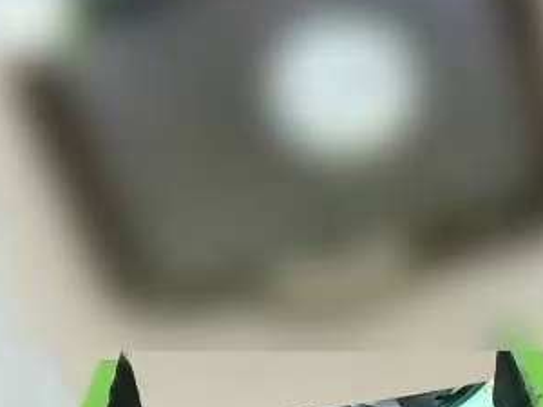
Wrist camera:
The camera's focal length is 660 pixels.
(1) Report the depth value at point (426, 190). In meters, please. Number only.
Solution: 0.360
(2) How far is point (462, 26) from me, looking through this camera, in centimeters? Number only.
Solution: 31.8
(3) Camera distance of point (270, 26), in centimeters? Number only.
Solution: 33.6
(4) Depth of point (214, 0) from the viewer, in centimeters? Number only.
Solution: 33.5
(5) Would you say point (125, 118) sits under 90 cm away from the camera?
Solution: Yes
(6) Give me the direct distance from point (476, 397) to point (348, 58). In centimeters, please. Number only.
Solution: 37.6
